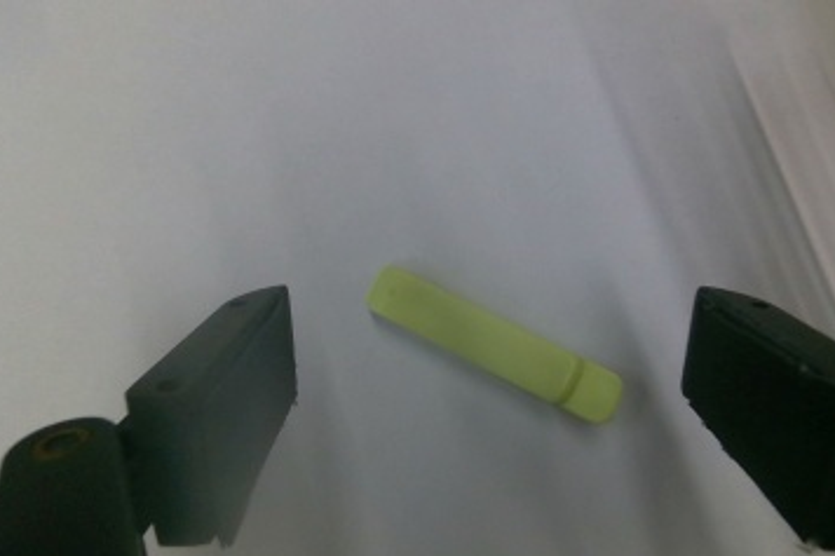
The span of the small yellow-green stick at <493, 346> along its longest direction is 2.7in.
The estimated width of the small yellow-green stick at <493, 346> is 0.5in.
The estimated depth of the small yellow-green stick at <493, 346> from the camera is 5.0in.
